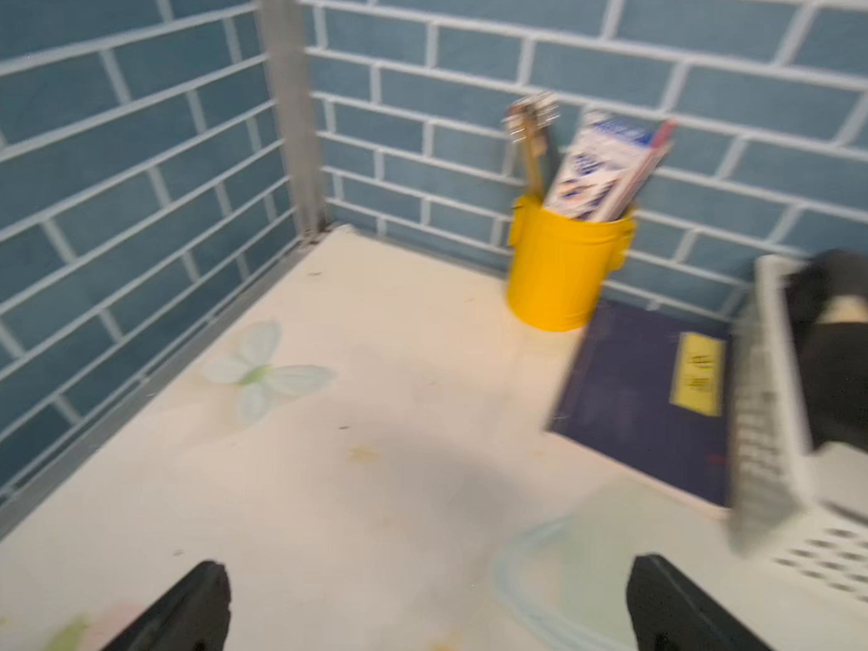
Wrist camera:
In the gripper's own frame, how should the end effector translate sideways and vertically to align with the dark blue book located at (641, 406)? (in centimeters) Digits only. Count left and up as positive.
-17.8, -14.4
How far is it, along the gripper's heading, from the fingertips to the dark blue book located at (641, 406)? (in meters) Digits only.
0.226
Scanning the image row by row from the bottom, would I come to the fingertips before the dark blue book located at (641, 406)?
yes
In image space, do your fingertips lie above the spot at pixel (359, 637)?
yes
